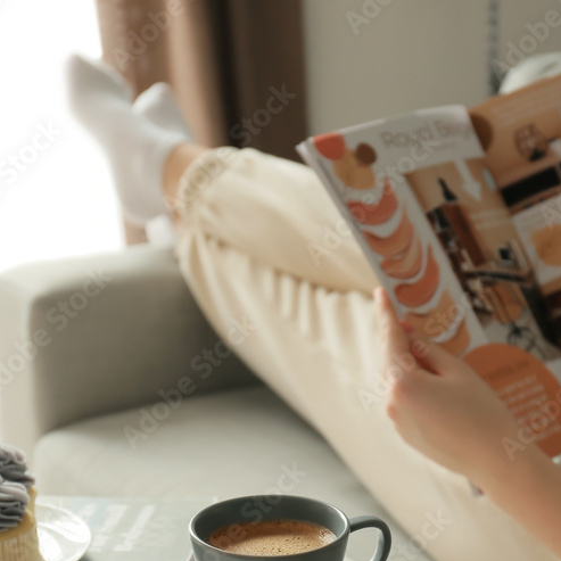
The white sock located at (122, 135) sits 74 in from the camera.
